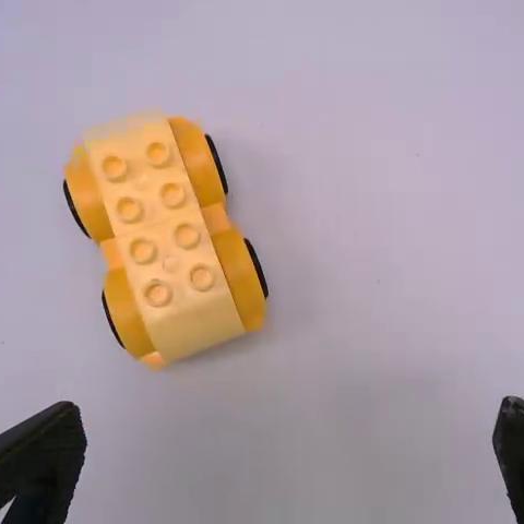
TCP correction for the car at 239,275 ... Left by 1.8 cm / up by 0.0 cm
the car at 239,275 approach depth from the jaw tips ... 7.2 cm
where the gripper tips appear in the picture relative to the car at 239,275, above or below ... Below
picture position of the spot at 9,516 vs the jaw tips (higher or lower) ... Lower
